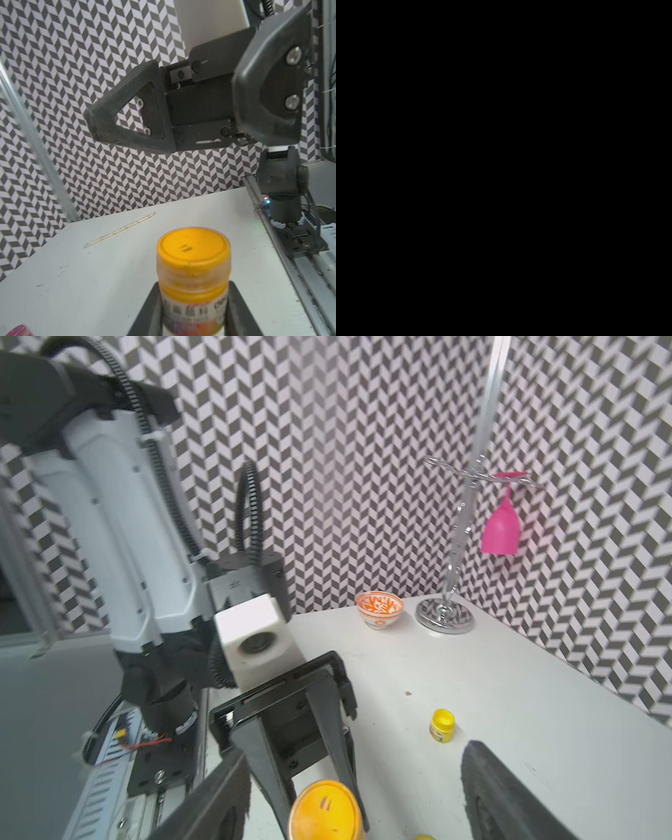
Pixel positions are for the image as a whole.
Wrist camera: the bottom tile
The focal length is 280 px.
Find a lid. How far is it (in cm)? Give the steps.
Location: (324, 810)
Endpoints: (291, 810), (359, 810)
Apparent size = 359 - 291 = 68 px
Real size ~ 3.1 cm
Distance = focal length * real size / apparent size = 280 * 3.1 / 68 = 12.8 cm
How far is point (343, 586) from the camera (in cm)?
78.9
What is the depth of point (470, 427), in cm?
74.9
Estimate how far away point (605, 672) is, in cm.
54.4
